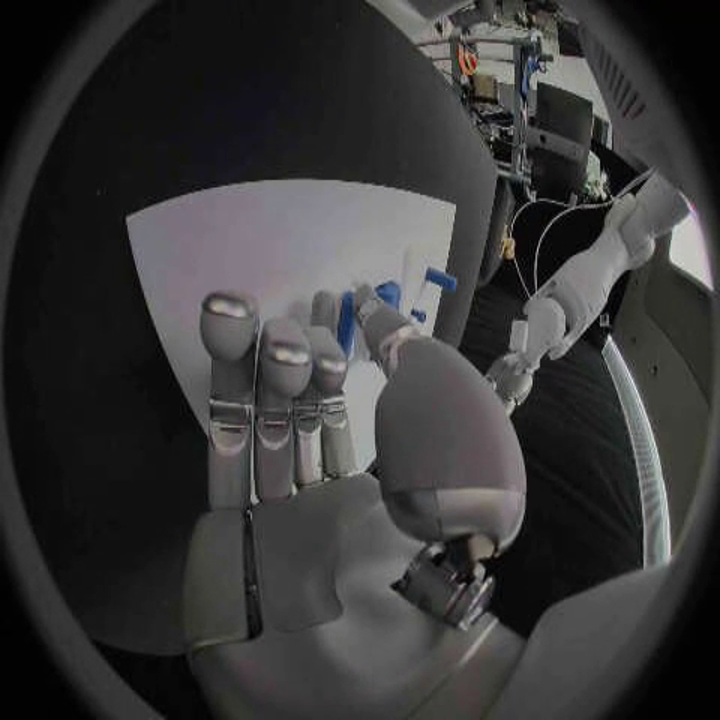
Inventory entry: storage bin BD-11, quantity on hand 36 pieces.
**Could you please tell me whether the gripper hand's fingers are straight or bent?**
Bent

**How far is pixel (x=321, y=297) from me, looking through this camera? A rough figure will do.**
15 cm

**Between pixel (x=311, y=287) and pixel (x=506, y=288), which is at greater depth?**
Pixel (x=506, y=288)

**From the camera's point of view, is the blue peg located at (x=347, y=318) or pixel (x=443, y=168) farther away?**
Pixel (x=443, y=168)

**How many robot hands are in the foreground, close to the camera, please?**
There is one robot hand in the foreground.

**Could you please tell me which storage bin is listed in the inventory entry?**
Storage bin BD-11

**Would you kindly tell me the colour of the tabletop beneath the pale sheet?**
Black

